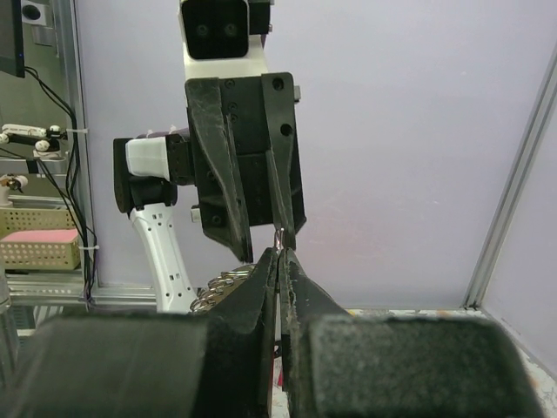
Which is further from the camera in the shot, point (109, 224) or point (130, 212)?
point (109, 224)

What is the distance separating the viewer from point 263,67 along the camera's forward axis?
23.4 cm

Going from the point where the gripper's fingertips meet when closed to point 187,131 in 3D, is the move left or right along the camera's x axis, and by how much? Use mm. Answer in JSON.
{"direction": "left", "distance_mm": 101}

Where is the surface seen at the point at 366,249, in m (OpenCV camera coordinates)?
(0.220, 0.095, 0.880)

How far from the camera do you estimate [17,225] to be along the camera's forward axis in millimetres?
1031

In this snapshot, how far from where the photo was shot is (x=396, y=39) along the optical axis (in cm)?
70.7

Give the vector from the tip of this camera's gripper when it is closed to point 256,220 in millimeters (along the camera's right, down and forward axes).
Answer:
(-17, -13, 89)

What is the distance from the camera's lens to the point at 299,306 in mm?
84

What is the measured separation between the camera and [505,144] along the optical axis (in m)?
0.825

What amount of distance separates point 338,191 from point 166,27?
1.628ft

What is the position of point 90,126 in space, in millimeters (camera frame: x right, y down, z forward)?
(-388, -175, 687)

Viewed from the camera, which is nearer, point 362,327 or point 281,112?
point 362,327

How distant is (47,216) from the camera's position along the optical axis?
1.044 metres

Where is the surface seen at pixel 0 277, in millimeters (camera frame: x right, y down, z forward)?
(-563, 129, 674)

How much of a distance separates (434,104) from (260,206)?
2.248 ft

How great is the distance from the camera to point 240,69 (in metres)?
0.231

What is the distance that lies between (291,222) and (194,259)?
2.301ft

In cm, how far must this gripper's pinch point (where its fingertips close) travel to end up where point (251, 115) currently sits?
11.7

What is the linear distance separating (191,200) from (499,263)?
2.673ft

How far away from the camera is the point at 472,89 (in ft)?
2.511

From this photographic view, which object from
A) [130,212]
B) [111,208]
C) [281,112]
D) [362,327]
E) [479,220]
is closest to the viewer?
[362,327]

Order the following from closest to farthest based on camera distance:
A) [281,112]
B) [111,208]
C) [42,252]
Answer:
[281,112] < [111,208] < [42,252]

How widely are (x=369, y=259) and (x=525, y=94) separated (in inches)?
20.98

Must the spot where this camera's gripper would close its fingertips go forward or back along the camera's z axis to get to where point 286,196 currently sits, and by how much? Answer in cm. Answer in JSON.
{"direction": "forward", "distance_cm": 3.4}

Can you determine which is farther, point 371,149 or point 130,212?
point 371,149

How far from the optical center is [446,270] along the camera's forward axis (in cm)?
93.8

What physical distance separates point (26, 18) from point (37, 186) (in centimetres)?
74.8
